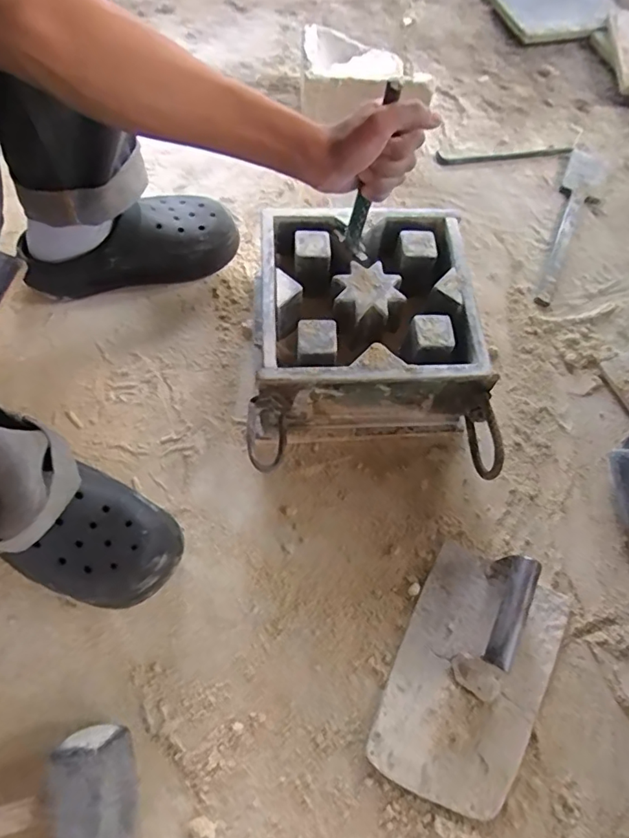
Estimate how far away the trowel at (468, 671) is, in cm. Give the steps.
Opposite edges: (512, 555), (426, 799)
Actual size ≈ 24.1 cm
Size in the image = √((512 − 426)² + (799 − 555)²) = 259 px
Focal length ≈ 500 px
Depth = focal length × actual size ÷ size in the image = 500 × 24.1 ÷ 259 = 46.5 cm
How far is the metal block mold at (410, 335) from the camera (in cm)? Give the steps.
Opposite edges: (271, 208), (271, 471)
Actual size ≈ 30.3 cm
Size in the image = 471 − 208 = 263 px
Depth = focal length × actual size ÷ size in the image = 500 × 30.3 ÷ 263 = 57.6 cm
